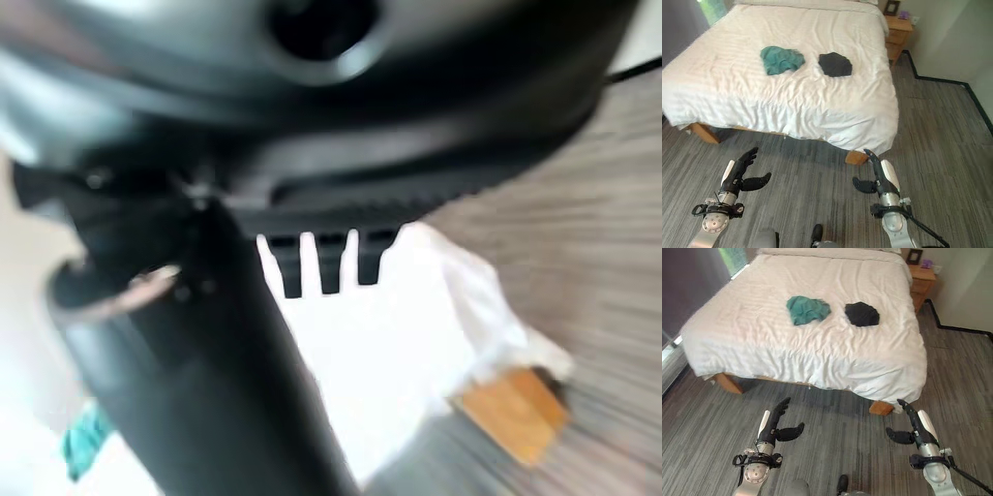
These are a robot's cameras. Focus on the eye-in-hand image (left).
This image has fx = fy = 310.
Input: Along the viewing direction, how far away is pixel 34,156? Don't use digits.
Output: Sixty-three millimetres.
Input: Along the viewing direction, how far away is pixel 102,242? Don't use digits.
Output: One hundred thirteen millimetres.
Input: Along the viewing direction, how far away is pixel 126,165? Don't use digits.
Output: Sixty-seven millimetres.
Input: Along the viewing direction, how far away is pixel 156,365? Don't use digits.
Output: One hundred two millimetres.
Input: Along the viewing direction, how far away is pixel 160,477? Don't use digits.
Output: One hundred seventeen millimetres.
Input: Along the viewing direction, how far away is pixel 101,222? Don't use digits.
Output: One hundred nine millimetres.
